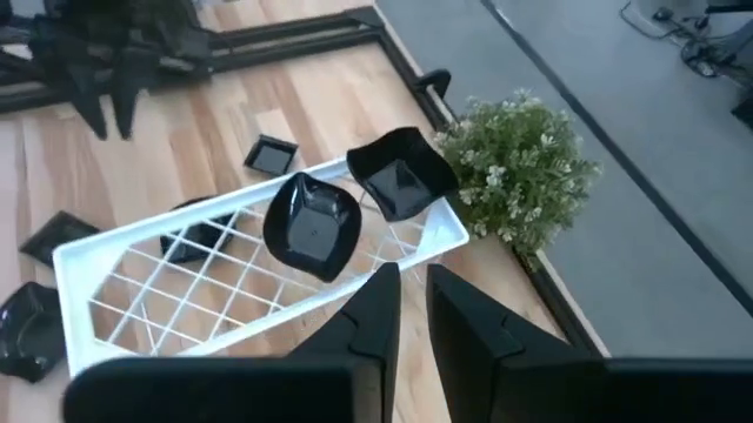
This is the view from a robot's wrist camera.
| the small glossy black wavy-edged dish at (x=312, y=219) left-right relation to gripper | Left. |
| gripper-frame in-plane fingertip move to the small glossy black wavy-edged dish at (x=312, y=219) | Left by 7.1 cm; down by 7.2 cm. |
